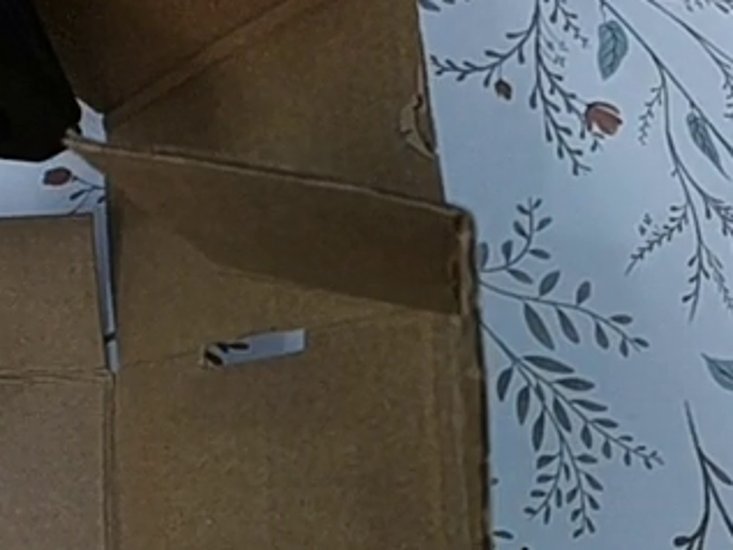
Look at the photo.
Prompt: Which of pixel column 664, row 271 and pixel column 322, row 82 is the camera farther from?
Response: pixel column 664, row 271

Prompt: From where this photo was taken, how far away is pixel column 731, row 218 (millimeters)? Roughly is fine.
Response: ~217 millimeters

Prompt: From the camera, how far is pixel column 417, row 324 (millimeters)? Roughly is fine.
Response: ~131 millimeters

